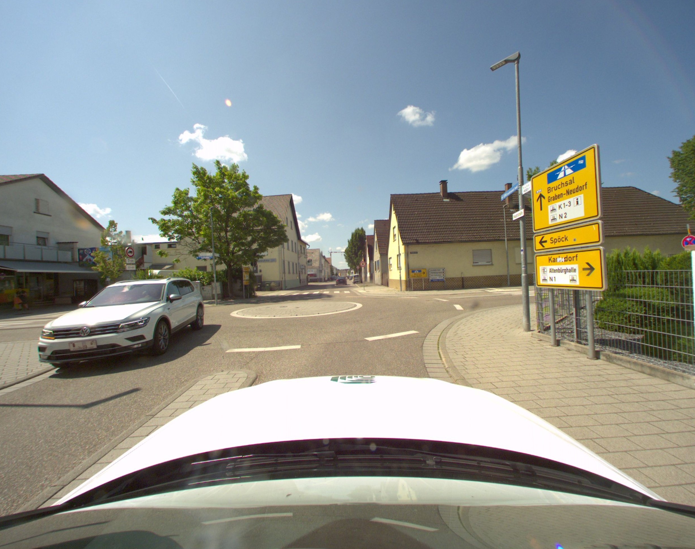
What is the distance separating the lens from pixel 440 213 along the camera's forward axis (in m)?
24.1

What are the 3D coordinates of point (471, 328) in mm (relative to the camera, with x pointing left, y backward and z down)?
(-3149, -6888, 1350)

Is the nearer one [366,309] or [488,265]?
[366,309]

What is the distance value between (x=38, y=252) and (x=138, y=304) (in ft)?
76.5

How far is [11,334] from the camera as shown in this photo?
991 cm

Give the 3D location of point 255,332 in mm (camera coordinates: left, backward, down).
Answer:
(2567, -7670, 1602)

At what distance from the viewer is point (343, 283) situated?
4517 centimetres

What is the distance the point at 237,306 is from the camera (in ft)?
51.0

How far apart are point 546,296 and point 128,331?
8844mm

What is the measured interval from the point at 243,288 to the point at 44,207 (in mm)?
17459

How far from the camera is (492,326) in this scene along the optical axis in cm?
691

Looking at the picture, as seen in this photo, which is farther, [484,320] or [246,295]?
[246,295]

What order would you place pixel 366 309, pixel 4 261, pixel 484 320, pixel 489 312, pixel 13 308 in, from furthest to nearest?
1. pixel 13 308
2. pixel 4 261
3. pixel 366 309
4. pixel 489 312
5. pixel 484 320

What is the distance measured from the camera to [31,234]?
21.1 m

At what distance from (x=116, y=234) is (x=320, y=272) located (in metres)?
56.1

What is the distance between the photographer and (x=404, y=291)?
21388 millimetres

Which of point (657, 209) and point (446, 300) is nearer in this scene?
point (446, 300)

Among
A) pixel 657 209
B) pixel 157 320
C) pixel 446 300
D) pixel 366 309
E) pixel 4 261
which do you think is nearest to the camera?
pixel 157 320

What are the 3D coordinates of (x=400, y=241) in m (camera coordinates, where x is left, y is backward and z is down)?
(-4.59, -23.49, -2.87)

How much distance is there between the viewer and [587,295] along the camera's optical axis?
9.49 meters

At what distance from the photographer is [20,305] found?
18710mm

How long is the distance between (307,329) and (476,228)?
20.1 meters

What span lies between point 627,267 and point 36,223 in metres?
34.9
